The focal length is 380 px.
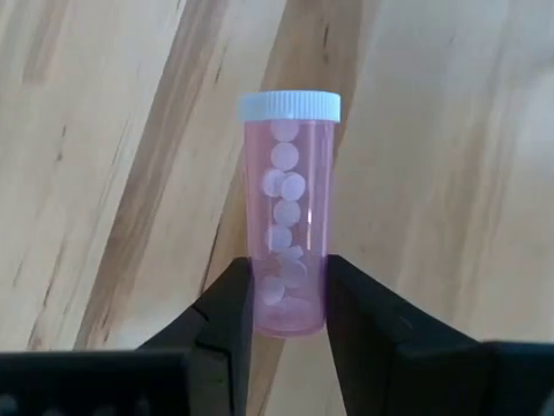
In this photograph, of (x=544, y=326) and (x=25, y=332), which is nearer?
(x=25, y=332)

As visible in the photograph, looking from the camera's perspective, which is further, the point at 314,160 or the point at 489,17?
the point at 489,17

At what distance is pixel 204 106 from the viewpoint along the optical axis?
166 millimetres

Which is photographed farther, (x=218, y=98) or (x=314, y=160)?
(x=218, y=98)

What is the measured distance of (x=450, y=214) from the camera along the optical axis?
0.607ft

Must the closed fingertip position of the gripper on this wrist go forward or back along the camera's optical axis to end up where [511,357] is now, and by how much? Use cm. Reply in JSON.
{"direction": "back", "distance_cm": 7.2}

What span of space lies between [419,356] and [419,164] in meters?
0.142

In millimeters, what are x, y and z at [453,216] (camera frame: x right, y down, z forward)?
(84, 4, 185)

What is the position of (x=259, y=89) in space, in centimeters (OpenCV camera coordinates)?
(-0.8, -5.4, 17.1)

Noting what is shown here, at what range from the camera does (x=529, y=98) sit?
195 millimetres

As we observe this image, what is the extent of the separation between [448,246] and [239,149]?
110 mm

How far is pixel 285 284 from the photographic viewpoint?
4.31 inches

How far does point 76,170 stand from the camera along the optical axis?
15.5 cm

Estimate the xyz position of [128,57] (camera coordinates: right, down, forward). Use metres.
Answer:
(-0.066, -0.067, 0.161)

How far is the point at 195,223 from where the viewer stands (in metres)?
0.163

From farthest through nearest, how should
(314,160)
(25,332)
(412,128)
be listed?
1. (412,128)
2. (25,332)
3. (314,160)

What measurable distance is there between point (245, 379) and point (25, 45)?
0.536 ft

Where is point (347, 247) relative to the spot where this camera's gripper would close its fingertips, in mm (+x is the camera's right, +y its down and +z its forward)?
(29, 0, 66)

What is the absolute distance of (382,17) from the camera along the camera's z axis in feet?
0.602

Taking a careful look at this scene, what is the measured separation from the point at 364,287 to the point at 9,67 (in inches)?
6.65

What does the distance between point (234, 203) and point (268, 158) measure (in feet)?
0.207

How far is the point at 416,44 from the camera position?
0.186m

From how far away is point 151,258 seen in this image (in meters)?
0.159

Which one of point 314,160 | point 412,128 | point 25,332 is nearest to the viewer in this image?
point 314,160

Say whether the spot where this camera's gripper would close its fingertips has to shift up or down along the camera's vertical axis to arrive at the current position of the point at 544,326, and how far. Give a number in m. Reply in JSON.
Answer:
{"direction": "down", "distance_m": 0.040}

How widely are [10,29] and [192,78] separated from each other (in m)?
0.080

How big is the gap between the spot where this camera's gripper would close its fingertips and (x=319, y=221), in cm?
1.7
